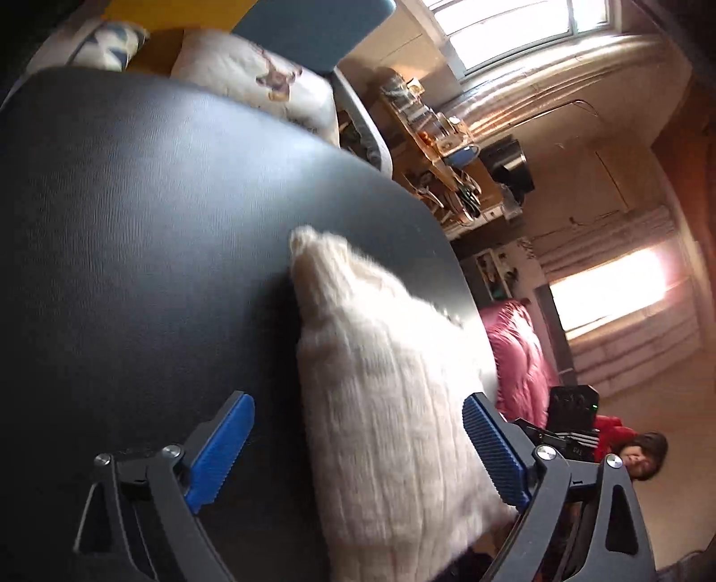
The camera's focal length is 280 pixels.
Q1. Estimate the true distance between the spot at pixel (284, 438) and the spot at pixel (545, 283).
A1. About 291.1 centimeters

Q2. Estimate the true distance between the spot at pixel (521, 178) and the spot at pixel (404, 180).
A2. About 170.8 centimeters

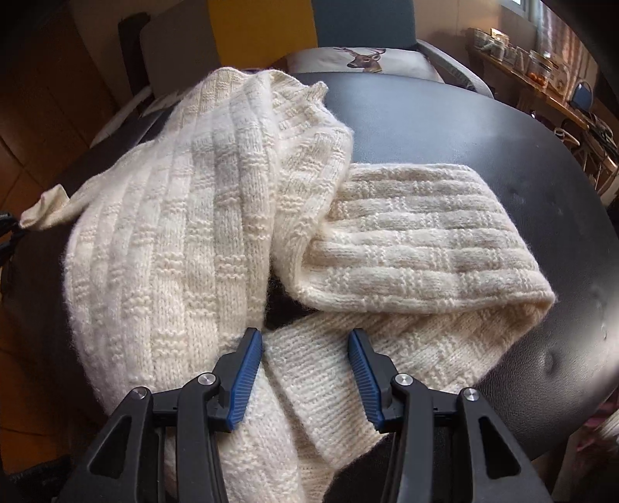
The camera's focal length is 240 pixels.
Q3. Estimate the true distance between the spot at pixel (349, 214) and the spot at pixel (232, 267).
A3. About 7.7 centimeters

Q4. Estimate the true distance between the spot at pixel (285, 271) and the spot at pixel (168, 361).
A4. About 7.4 centimeters

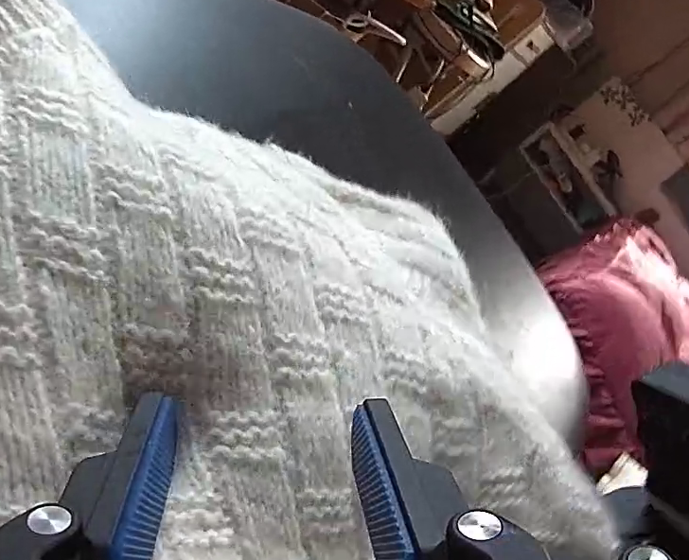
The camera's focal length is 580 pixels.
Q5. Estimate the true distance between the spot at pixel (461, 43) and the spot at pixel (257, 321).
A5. About 169.1 centimeters

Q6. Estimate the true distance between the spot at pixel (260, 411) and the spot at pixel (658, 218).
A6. About 279.8 centimeters

